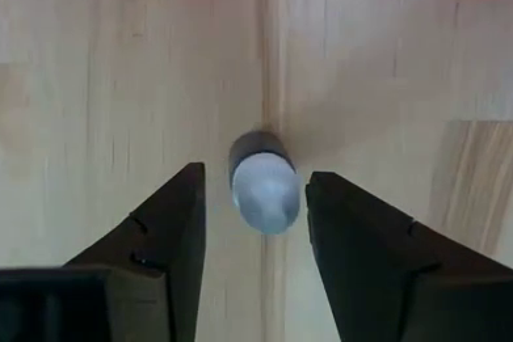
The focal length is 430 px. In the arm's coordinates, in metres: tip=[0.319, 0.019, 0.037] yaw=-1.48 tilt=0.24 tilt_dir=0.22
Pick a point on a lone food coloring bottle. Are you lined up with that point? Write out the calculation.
Lone food coloring bottle: at (261, 186)
Going straight down, the gripper lands at: (262, 183)
Gap right in the image ≈ 0.000 m
Gap up in the image ≈ 0.001 m
Image right, in the arm's axes = (cos(yaw), sin(yaw)) = (cos(-1.48), sin(-1.48)) = (0.091, -0.996)
Image up, in the arm's axes = (-sin(yaw), cos(yaw)) = (0.996, 0.091)
Move = gap right · image right + gap up · image up = 0.000 · (0.091, -0.996) + 0.001 · (0.996, 0.091) = (0.001, 0.000) m
New position = tip + move = (0.319, 0.019) + (0.001, 0.000) = (0.320, 0.019) m
Length of the move = √(0.001² + 0.000²) = 0.001 m
Lined up (within 0.02 m)? 0.001 < 0.02, so yes
